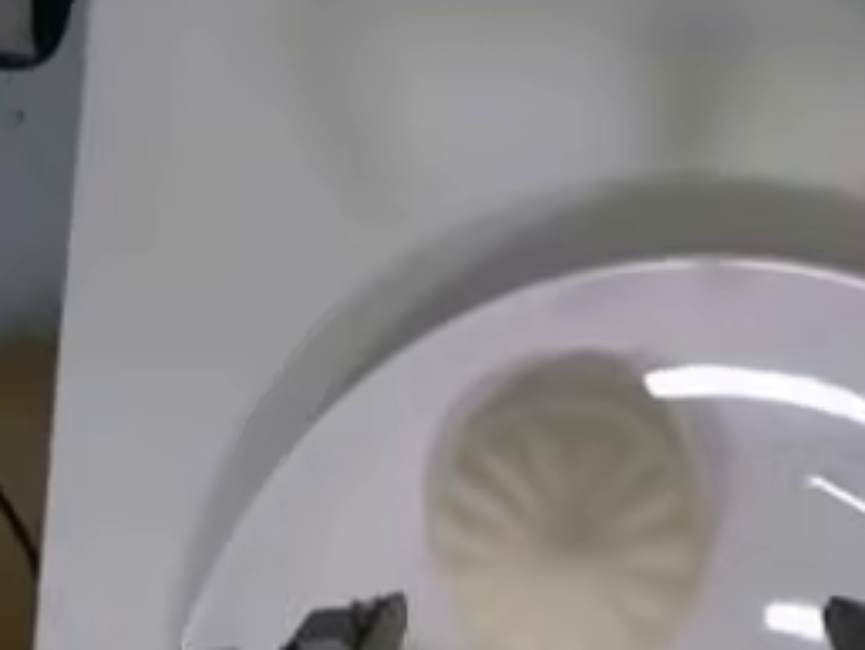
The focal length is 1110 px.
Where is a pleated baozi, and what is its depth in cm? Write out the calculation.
Pixel: (557, 506)
Edge pixels: (425, 535), (705, 500)
Size in the image = √((705 - 425)² + (535 - 500)²) = 282 px
True size ≈ 7.6 cm
Distance from the camera = focal length × true size / size in the image = 1110 × 7.6 / 282 = 29.9 cm
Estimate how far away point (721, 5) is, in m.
0.330
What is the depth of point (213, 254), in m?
0.334
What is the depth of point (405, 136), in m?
0.332
